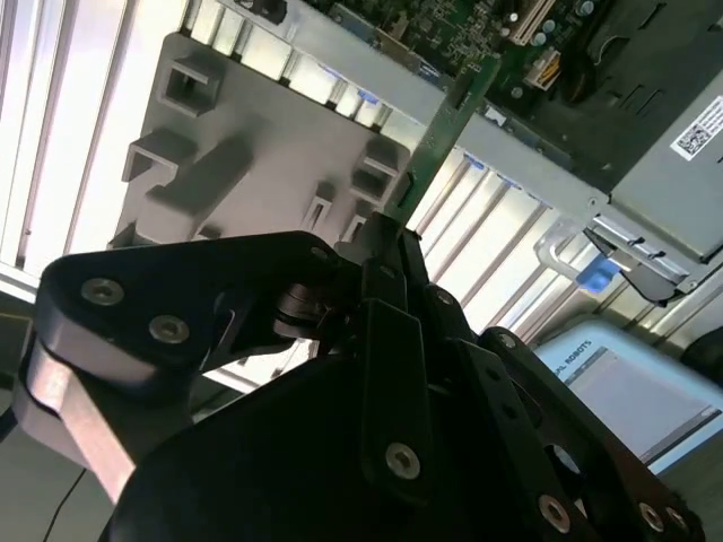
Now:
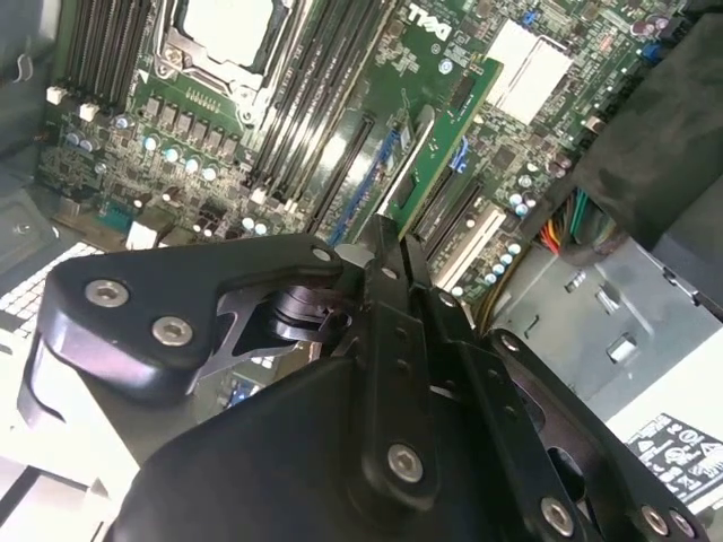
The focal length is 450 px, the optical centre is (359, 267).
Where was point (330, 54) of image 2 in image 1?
out of view
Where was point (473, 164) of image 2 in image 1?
out of view
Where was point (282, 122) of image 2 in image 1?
out of view
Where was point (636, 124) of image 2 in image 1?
out of view
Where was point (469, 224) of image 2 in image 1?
out of view
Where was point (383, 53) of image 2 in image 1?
out of view
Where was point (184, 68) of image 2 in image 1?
out of view
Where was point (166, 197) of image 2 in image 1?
out of view
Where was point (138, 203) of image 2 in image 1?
out of view
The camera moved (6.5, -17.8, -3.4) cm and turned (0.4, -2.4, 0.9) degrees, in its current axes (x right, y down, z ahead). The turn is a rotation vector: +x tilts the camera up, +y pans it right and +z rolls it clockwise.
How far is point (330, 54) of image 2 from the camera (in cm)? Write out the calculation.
Match in image 1: out of view, so can't triangulate
Estimated depth ≈ 25.8 cm
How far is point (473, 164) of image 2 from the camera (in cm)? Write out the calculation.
Match in image 1: out of view, so can't triangulate
Estimated depth ≈ 28.7 cm
